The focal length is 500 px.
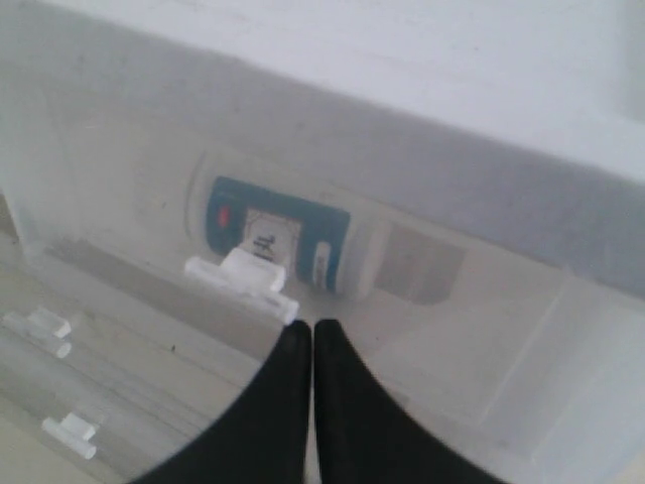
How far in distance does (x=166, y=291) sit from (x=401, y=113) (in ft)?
0.339

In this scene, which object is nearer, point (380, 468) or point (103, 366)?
point (380, 468)

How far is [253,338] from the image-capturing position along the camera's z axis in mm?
139

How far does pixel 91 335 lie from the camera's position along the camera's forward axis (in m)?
0.181

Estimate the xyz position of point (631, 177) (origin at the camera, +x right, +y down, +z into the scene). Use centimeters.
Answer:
(3.7, -0.5, 6.0)

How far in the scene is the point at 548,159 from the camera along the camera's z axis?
0.063m

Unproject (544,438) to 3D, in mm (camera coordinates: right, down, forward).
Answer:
(51, 50, 115)

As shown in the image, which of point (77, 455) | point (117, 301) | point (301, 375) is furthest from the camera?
point (77, 455)

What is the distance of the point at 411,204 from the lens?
7.5 cm

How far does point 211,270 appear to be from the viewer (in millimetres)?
115

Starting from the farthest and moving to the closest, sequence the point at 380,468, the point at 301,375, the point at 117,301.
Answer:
the point at 117,301, the point at 301,375, the point at 380,468

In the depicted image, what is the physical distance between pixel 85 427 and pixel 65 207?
12.0 cm

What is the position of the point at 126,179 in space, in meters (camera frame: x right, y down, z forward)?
(-0.051, -0.011, 0.130)

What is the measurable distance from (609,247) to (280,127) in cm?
5.0

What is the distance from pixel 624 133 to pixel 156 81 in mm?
74

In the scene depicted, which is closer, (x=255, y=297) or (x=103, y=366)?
(x=255, y=297)

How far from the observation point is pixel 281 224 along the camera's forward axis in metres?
0.115

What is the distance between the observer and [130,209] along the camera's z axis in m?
0.136

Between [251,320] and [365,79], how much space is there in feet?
0.268

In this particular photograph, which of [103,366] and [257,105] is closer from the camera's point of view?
[257,105]

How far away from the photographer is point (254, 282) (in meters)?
0.112

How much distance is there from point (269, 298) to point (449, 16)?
0.078 m

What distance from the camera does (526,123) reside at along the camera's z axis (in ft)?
0.221
